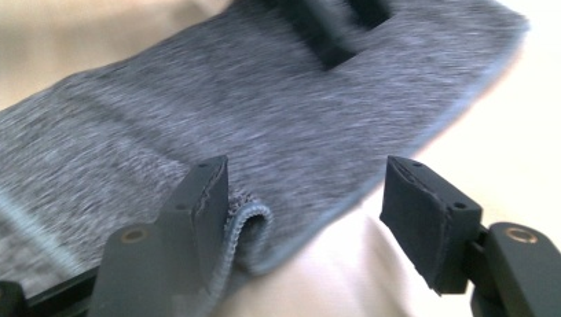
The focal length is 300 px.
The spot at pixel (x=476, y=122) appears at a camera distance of 14 centimeters.
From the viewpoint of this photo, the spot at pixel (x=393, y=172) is 8 centimeters away.
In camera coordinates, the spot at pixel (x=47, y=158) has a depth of 12 centimeters.
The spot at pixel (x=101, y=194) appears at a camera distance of 11 centimeters.
